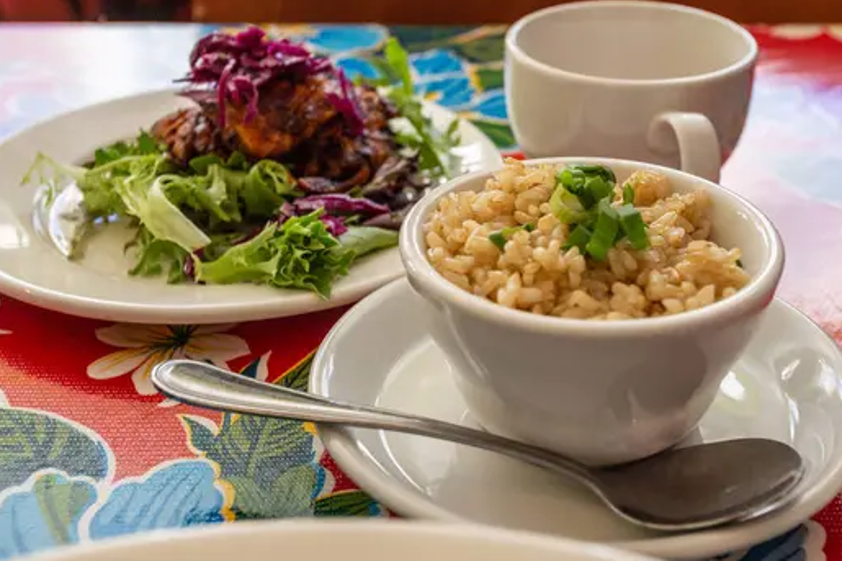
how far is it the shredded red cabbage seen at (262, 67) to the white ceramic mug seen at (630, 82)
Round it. It comes to 15 cm.
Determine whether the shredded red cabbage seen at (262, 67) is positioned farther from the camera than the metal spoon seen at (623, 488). yes
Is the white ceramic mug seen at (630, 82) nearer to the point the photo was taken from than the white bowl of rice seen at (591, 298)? no
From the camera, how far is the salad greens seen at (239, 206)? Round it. That's 63 cm.
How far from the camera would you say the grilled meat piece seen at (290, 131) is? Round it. Close to 65 cm.
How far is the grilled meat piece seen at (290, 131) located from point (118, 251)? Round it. roughly 9 cm
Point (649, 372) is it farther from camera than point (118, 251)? no
